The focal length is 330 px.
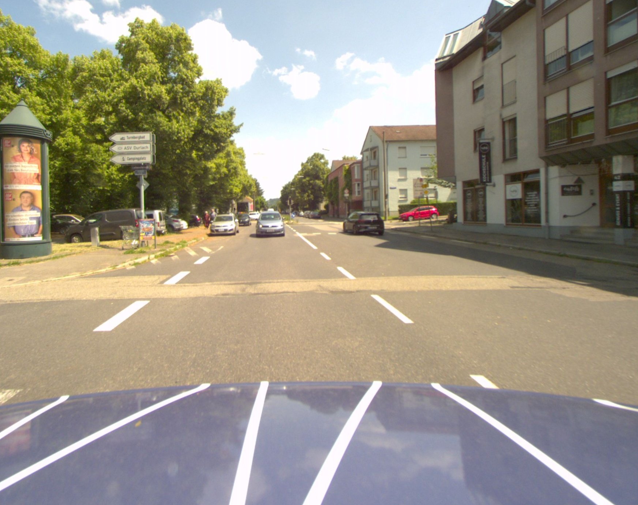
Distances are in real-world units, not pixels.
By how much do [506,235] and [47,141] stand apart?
20.8 meters

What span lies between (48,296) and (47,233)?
17.1 feet

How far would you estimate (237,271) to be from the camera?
926 cm

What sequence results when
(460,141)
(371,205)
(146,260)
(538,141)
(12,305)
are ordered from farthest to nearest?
(371,205), (460,141), (538,141), (146,260), (12,305)

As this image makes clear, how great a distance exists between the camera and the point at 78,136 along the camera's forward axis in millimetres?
27758

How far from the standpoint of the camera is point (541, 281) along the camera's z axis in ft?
29.4

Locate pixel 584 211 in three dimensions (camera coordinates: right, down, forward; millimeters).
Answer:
(10566, -1815, 15449)

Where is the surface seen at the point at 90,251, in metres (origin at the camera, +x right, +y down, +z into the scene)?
(-9.36, -0.01, 12.36)

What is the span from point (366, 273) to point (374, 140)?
4193 centimetres

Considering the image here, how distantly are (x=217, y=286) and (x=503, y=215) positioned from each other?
16.4m

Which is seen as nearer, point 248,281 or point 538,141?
point 248,281

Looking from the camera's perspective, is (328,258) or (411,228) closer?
(328,258)

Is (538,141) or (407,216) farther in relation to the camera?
(407,216)

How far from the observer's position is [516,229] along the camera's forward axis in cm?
1811

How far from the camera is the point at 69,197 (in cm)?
2956

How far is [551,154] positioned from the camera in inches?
586

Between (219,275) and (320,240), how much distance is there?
11761mm

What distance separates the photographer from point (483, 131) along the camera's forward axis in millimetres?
19495

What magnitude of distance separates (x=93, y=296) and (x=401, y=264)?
8.71 m

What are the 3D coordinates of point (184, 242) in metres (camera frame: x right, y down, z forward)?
(-6.86, -0.50, 16.07)

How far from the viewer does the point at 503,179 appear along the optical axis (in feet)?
60.7

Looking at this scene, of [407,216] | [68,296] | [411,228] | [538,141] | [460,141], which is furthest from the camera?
[407,216]

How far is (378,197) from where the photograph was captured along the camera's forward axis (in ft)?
154
